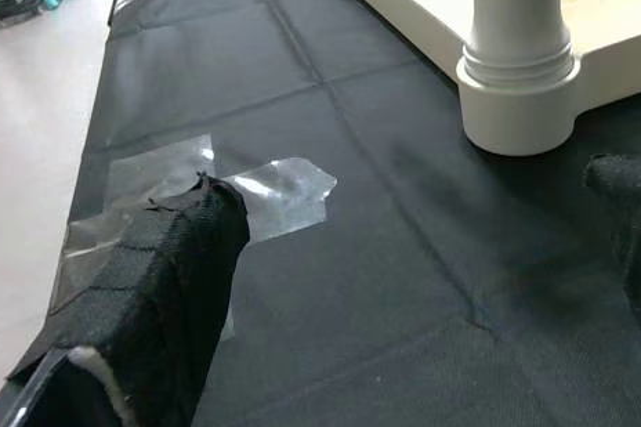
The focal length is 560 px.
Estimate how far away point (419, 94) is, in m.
0.333
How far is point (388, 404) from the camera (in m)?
0.177
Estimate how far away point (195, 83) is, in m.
0.393
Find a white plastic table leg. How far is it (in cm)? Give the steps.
Position in the image: (518, 8)
Edge pixels: (463, 52), (573, 52)
Apparent span = 573 - 463 = 110 px
Actual span: about 5.0 cm
Distance from the camera = focal length * actual span / apparent span = 560 * 5.0 / 110 = 25.5 cm
